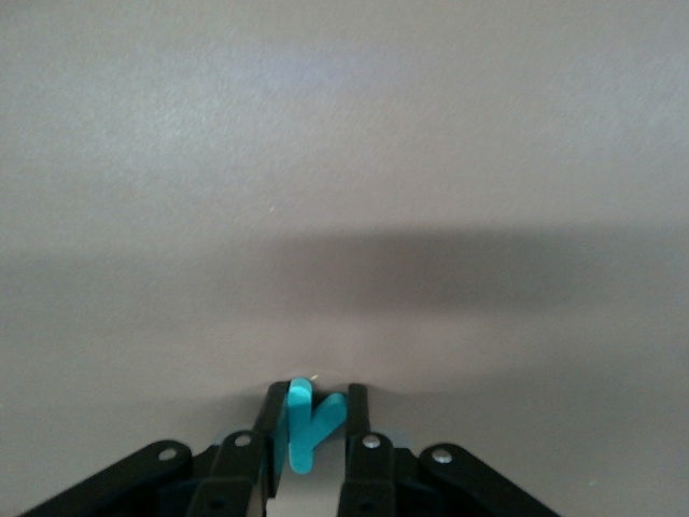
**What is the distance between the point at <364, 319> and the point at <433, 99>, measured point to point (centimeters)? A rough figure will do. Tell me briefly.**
Going straight from the point at <364, 319> to the point at <433, 99> covers 8 cm.

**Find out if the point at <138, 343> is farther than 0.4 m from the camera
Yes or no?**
no

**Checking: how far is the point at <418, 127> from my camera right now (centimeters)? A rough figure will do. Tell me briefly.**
The point at <418, 127> sits 14 cm from the camera.

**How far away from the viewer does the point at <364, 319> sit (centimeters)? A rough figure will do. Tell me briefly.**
Along the camera's viewing axis, the point at <364, 319> is 15 cm out.

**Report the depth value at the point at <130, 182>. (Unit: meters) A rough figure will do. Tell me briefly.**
From the lens, the point at <130, 182> is about 0.15 m away.

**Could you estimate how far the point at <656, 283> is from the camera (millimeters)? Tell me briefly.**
Measured from the camera, the point at <656, 283> is 151 mm away.

